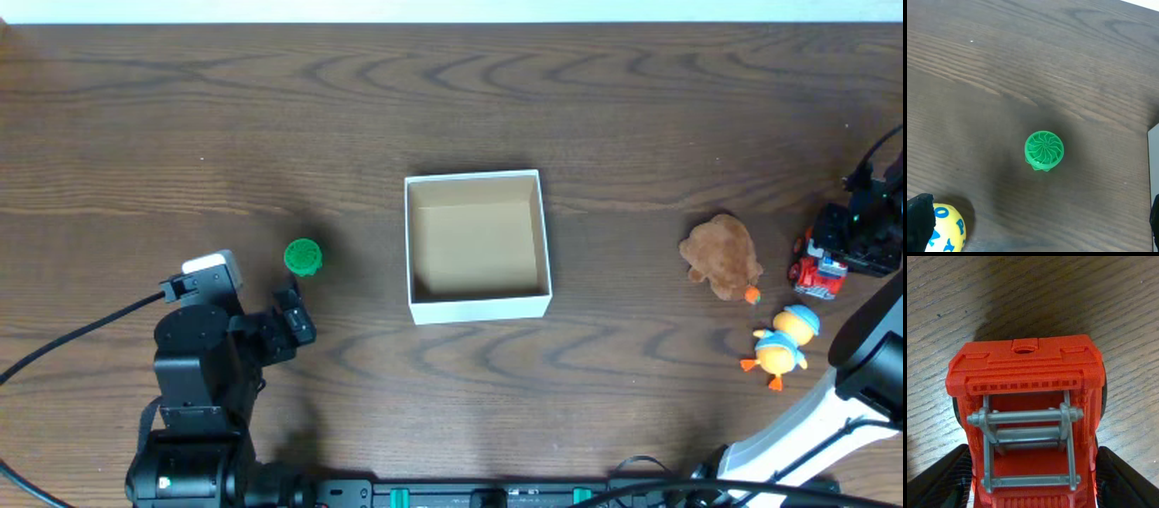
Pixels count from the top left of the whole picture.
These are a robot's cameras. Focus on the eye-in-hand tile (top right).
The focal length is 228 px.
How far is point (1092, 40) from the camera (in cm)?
44.3
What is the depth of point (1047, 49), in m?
0.417
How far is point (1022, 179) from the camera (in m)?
0.300
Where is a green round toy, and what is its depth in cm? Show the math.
Pixel: (1043, 150)
Endpoints: (1044, 130), (1044, 171)
Span in the image = 171 - 130 = 41 px
Actual span ≈ 5.4 cm
Depth = focal length · actual span / span in the image = 228 · 5.4 / 41 = 30.0 cm
